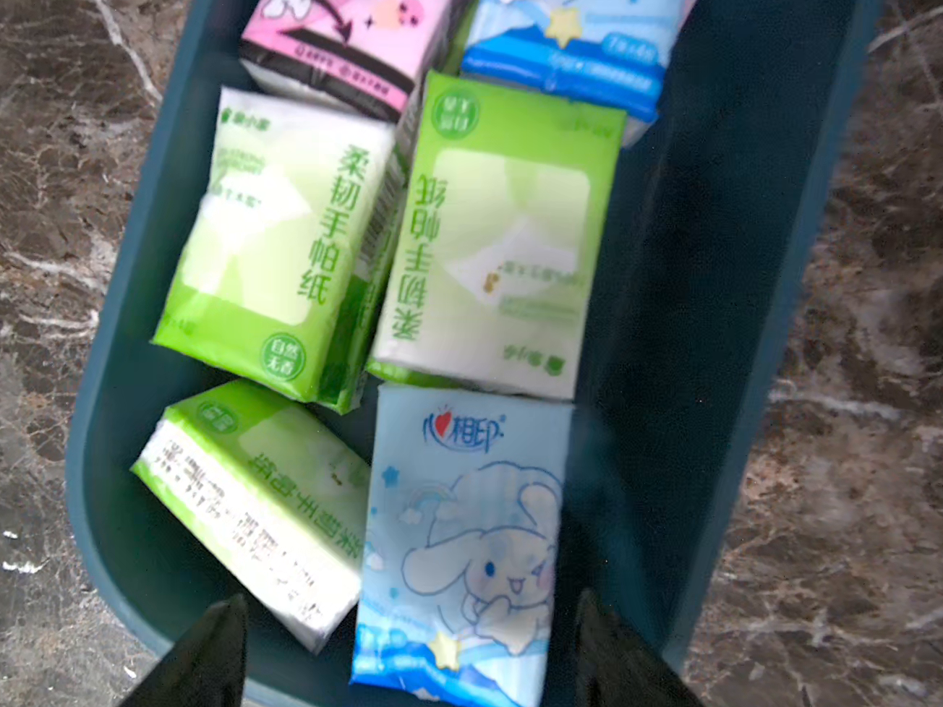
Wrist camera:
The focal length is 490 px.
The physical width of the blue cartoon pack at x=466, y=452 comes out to 49 millimetres.
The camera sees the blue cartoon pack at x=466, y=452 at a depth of 129 millimetres.
